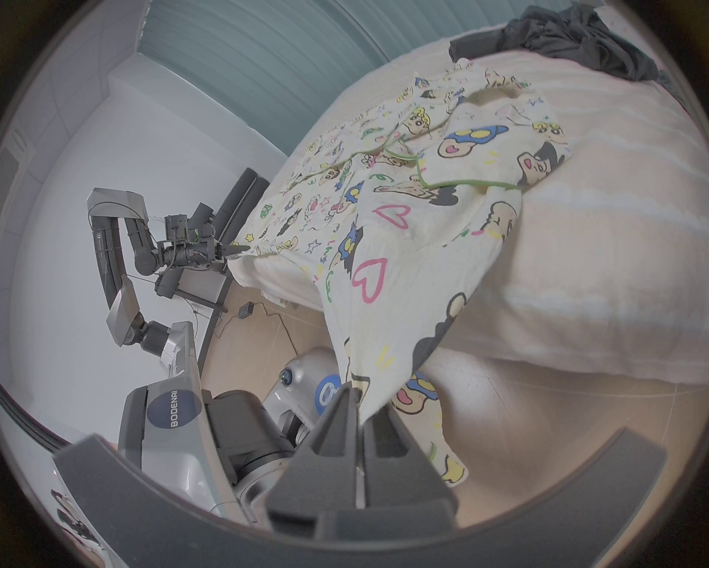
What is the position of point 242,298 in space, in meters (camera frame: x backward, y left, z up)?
(-1.637, 1.048, -0.129)

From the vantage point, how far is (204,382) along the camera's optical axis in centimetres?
158.1

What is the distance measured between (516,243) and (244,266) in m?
0.584

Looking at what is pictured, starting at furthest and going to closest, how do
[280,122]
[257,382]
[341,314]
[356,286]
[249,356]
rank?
[280,122]
[249,356]
[257,382]
[341,314]
[356,286]

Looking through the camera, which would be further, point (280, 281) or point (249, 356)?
point (249, 356)

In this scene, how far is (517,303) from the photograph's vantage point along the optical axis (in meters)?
0.107

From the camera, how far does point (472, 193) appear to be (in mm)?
98

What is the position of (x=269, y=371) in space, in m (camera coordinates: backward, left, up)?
(-0.934, 0.459, -0.473)

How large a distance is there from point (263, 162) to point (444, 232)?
257.5cm

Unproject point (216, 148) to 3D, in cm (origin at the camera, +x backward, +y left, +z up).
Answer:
(-152.0, 150.0, 147.4)

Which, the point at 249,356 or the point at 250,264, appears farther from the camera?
the point at 249,356

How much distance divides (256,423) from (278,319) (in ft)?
2.942

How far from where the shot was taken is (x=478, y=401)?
364 mm

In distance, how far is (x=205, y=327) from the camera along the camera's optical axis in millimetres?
1867

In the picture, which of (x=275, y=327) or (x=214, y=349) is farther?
(x=214, y=349)

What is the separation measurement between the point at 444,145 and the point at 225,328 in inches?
83.23

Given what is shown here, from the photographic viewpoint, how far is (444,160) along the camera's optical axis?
111mm

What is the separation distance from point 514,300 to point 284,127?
2.543 metres

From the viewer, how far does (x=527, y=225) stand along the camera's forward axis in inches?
3.87

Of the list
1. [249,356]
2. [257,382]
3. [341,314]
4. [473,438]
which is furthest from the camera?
[249,356]

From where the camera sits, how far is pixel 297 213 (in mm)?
334

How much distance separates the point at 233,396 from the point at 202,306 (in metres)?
2.194

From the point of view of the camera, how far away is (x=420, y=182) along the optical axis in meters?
0.120
